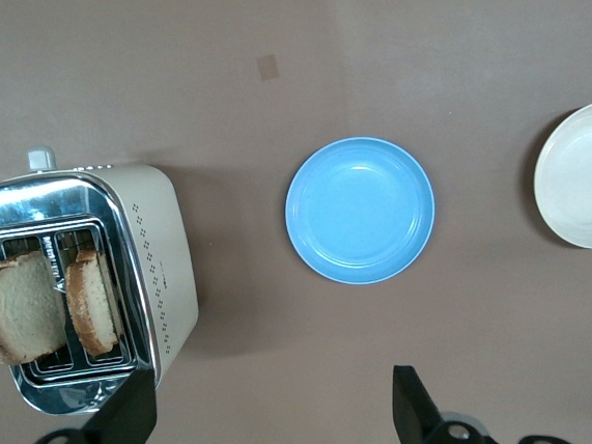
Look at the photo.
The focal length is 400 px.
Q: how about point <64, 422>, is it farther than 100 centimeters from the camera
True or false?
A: False
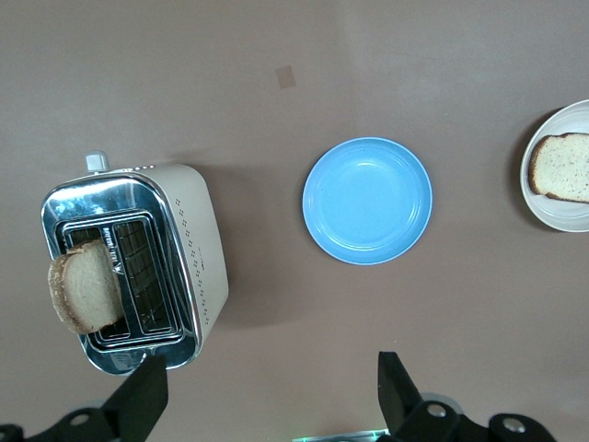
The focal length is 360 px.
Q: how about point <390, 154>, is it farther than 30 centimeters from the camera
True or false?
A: True
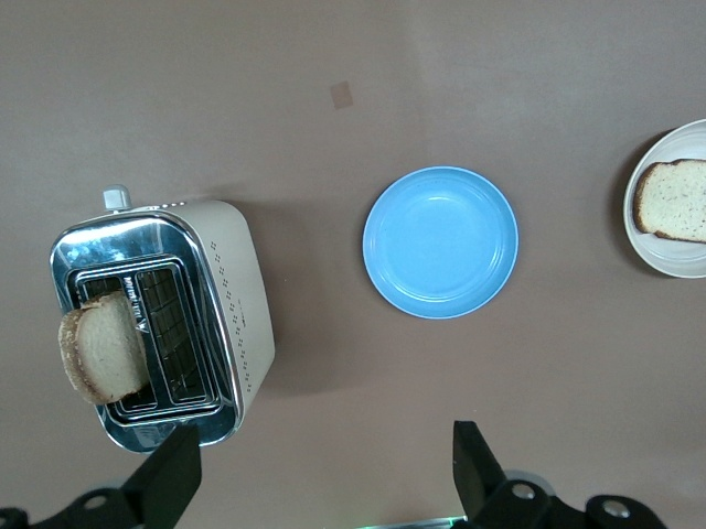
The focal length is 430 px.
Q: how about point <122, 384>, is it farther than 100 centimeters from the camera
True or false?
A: False
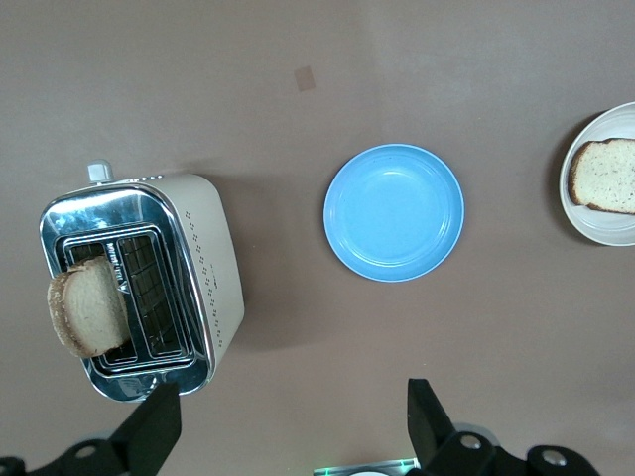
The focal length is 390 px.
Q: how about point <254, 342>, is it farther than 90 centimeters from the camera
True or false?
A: False
